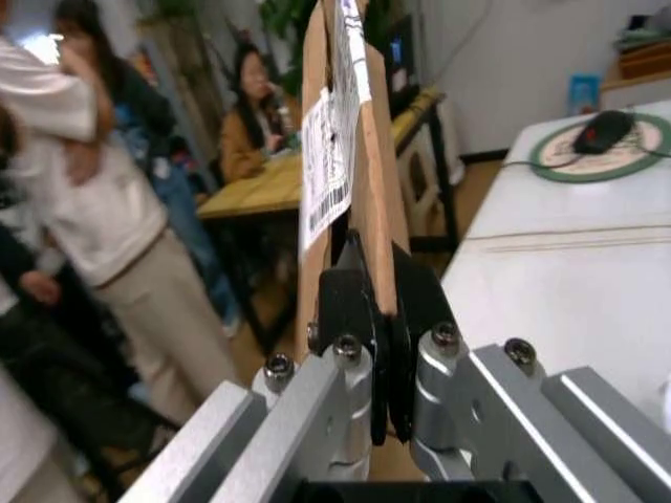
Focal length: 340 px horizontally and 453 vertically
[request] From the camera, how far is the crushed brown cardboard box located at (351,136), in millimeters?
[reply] About 137 mm.
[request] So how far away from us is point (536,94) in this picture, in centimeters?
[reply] About 217.9 cm.
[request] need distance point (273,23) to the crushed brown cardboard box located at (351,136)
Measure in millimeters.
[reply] About 2487 mm.
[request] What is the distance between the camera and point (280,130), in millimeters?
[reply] About 1848 mm.
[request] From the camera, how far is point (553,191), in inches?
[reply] About 23.3 in.
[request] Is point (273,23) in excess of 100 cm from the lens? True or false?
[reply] True.
